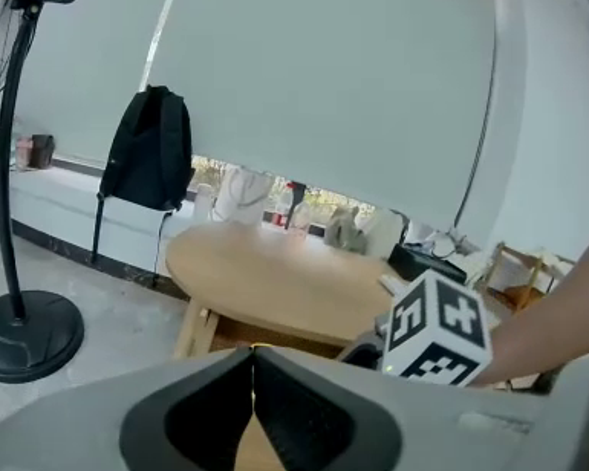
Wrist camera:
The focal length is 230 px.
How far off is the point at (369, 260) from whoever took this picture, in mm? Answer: 832
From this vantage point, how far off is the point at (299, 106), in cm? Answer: 96.9
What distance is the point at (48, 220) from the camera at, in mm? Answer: 766
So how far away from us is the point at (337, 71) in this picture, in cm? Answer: 94.3
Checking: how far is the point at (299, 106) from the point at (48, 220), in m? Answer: 1.364
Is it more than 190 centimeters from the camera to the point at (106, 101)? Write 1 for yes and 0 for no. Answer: 0
